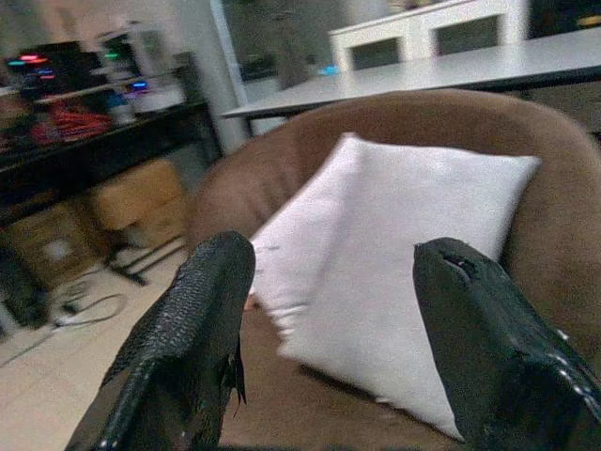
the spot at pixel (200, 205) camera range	0.91 m
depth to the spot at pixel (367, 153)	0.71 m
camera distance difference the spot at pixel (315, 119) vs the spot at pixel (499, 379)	0.90 m
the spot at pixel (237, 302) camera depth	0.09 m
